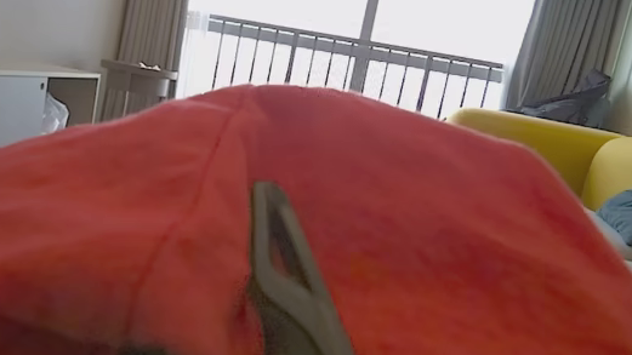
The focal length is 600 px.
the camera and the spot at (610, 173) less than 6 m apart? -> Yes
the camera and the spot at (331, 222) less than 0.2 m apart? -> Yes
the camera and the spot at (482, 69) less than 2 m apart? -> No
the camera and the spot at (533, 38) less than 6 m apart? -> Yes
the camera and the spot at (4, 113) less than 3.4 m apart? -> Yes
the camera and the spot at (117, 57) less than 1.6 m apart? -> No
